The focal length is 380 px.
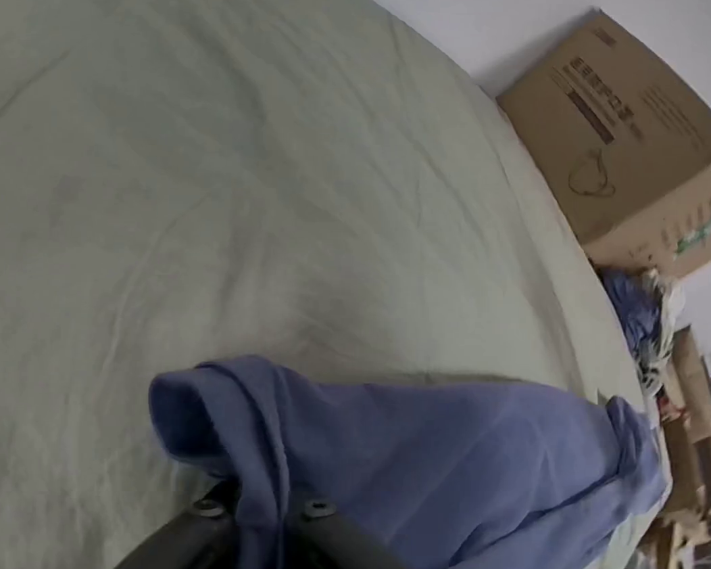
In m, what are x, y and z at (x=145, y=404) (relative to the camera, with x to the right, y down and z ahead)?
(-0.070, 0.041, 0.111)

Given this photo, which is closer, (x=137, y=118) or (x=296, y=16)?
(x=137, y=118)

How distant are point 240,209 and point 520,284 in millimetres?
306

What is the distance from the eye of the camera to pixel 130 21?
204mm

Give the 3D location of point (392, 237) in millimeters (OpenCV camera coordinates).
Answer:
(25, -32, 258)

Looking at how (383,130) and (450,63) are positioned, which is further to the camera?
(450,63)

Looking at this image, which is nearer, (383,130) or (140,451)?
(140,451)

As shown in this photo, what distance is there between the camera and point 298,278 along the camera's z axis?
185mm

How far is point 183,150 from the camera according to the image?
0.577 ft

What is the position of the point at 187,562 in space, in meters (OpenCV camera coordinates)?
(-0.030, 0.055, 0.057)

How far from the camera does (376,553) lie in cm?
6.8

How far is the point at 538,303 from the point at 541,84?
0.95 metres

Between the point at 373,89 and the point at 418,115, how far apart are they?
0.238ft

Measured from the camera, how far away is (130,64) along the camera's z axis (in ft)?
0.60

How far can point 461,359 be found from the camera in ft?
0.81

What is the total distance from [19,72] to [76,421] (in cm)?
18.8

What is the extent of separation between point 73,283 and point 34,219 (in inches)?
1.30

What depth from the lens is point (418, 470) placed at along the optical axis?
14.6 cm

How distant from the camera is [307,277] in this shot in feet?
0.62

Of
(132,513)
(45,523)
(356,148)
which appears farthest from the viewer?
(356,148)

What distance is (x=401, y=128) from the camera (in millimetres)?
376

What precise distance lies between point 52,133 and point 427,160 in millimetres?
325

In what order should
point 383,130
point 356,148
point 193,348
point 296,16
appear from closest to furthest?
point 193,348 < point 356,148 < point 383,130 < point 296,16
